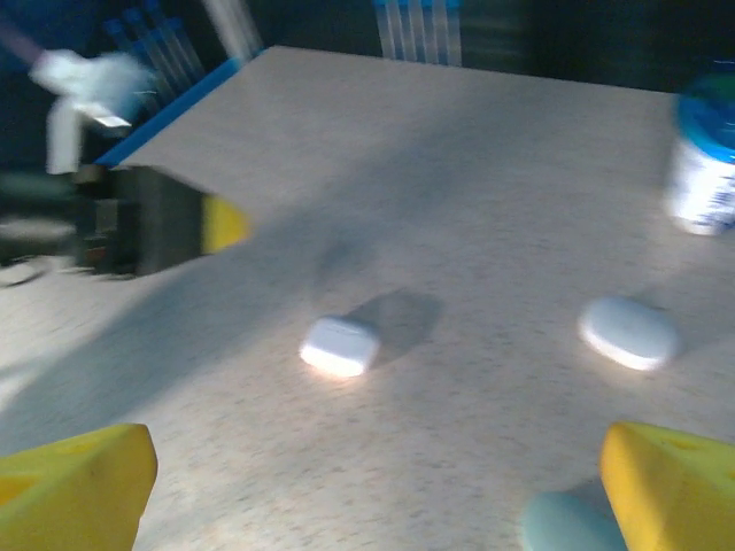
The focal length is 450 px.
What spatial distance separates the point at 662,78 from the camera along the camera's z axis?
1.585 ft

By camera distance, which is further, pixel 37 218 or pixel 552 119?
pixel 552 119

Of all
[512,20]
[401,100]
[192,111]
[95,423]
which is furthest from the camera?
[192,111]

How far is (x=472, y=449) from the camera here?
30.9 cm

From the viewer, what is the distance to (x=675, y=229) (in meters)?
0.38

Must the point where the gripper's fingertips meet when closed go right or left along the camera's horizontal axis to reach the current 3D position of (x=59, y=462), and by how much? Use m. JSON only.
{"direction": "left", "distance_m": 0.052}

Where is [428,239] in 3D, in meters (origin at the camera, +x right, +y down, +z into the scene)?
(0.058, -0.040, 0.436)

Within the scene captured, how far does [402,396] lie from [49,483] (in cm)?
29.2

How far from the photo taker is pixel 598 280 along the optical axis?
367 mm

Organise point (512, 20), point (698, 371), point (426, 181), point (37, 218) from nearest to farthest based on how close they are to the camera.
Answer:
1. point (37, 218)
2. point (698, 371)
3. point (426, 181)
4. point (512, 20)

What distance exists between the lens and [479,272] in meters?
0.40

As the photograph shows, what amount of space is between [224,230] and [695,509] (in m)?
0.25

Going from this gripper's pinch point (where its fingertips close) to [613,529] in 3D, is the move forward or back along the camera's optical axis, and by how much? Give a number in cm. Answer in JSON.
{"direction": "forward", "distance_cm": 15.0}

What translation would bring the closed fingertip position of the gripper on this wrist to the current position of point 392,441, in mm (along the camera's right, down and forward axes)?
(15, 82, 231)

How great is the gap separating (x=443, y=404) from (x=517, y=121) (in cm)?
35.3

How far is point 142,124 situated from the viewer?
2.438ft

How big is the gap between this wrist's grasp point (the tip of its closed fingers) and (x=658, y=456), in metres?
0.05

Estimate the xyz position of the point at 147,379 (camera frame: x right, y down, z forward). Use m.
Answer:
(-0.202, 0.091, 0.407)

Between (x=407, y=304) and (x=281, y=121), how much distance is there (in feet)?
1.24

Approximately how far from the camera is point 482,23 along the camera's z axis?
0.56m

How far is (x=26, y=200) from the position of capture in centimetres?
24.7

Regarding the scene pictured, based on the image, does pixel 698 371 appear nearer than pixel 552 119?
Yes

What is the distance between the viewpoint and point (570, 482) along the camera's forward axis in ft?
0.93

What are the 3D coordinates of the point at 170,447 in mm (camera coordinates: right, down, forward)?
(-160, 135, 361)

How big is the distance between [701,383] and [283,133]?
537mm

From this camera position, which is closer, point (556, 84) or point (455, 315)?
point (455, 315)

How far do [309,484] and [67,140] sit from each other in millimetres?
272
